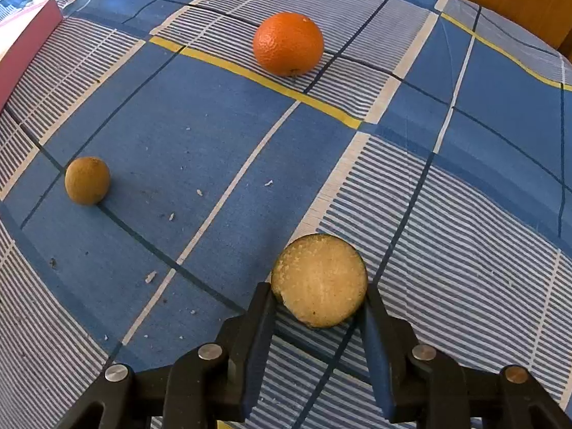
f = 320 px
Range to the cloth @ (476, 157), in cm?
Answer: approx. 15.8 centimeters
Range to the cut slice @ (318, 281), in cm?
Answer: approx. 10.3 centimeters
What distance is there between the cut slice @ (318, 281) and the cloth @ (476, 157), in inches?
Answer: approx. 4.6 inches
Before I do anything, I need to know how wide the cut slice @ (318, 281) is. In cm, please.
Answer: approx. 3.4 centimeters
